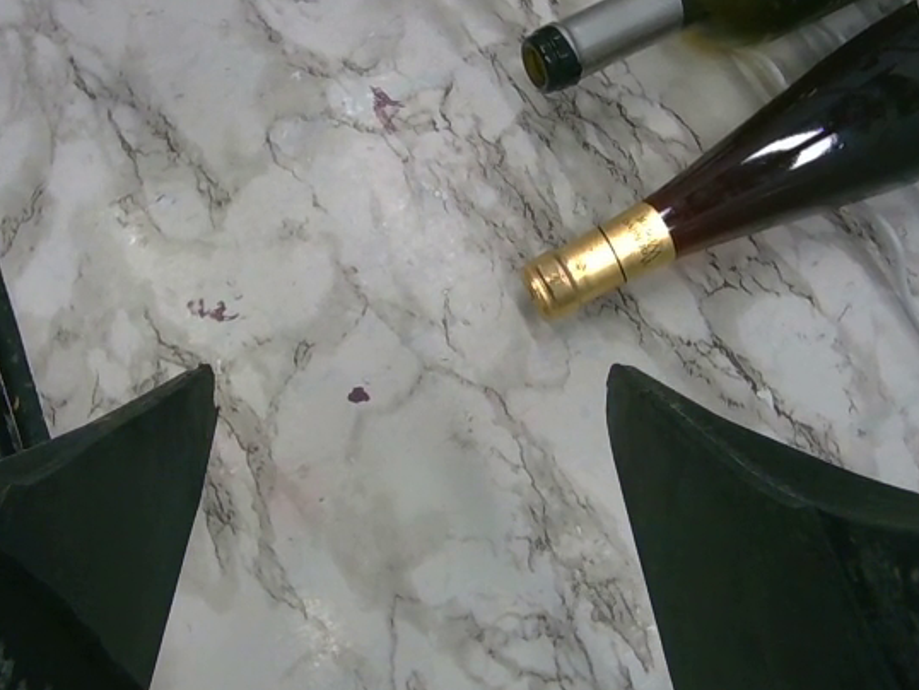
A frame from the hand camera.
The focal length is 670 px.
Q: Would a person facing the camera need to reach to their left to get the gold foil?
A: yes
Q: If the wrist turned the camera toward the gold foil, would it be turning right or left?
A: right
